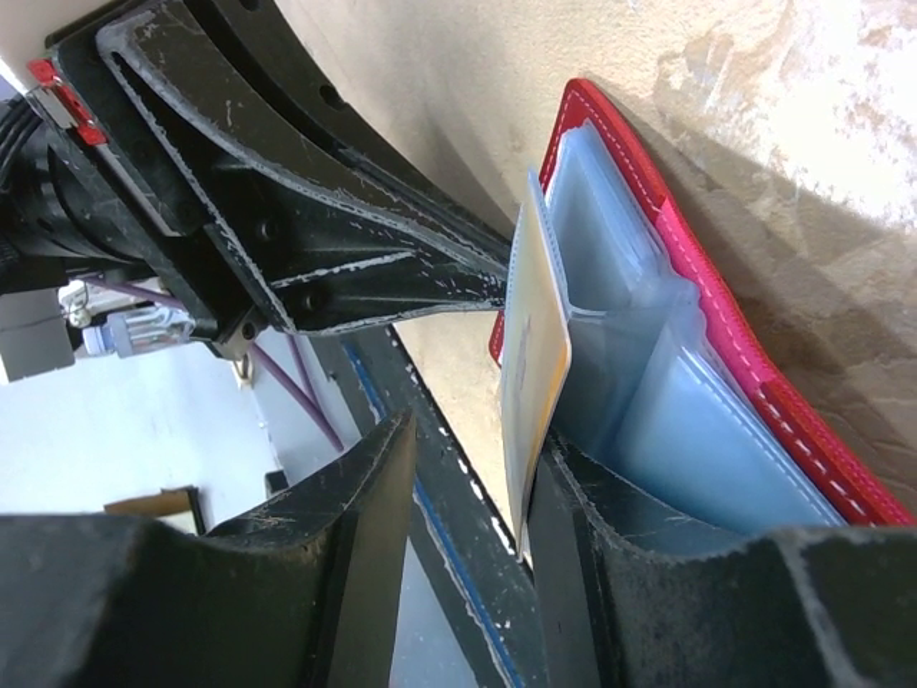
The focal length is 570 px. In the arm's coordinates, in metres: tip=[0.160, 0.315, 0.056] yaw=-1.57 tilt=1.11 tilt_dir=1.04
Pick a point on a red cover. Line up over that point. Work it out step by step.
Red cover: at (833, 466)
Going straight down, the gripper lands at: (591, 384)
Gap right in the image ≈ 0.077 m
Gap up in the image ≈ 0.023 m (as if seen from straight overhead; perspective puts the point's pixel below the landing spot)
Image right, in the arm's axes = (cos(yaw), sin(yaw)) = (cos(-1.57), sin(-1.57)) = (0.001, -1.000)
Image up, in the arm's axes = (-sin(yaw), cos(yaw)) = (1.000, 0.001)
Move = gap right * image right + gap up * image up = 0.077 * (0.001, -1.000) + 0.023 * (1.000, 0.001) = (0.023, -0.077) m
Goal = tip + move = (0.160, 0.315) + (0.023, -0.077) = (0.183, 0.238) m
Distance to move = sqrt(0.023^2 + (-0.077)^2) = 0.080 m
Already lined up (within 0.02 m)? 0.080 >= 0.02, so no
